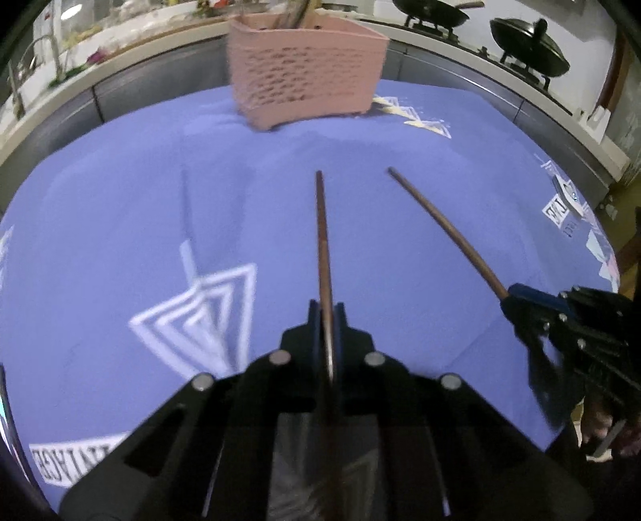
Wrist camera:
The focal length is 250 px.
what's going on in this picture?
black grippers are holding thin brown sticks over a blue-purple cloth in a kitchen, with a pink basket and some black pans on a stove in the background.
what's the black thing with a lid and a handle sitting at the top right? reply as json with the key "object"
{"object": "pan"}
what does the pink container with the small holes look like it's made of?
plastic
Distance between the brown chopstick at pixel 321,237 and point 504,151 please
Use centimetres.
35.8 cm
